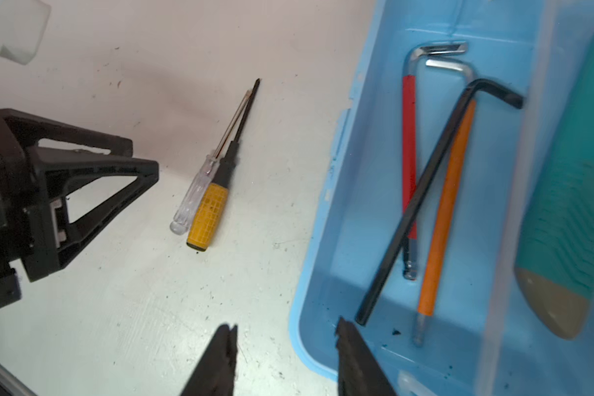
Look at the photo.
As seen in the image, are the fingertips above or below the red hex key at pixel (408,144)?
Below.
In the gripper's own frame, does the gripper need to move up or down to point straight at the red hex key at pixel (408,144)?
Down.
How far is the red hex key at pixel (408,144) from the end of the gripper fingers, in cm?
About 21.0 cm.
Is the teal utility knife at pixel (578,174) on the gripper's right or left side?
Right.
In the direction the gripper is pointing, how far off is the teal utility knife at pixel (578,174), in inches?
About 3.1 in.
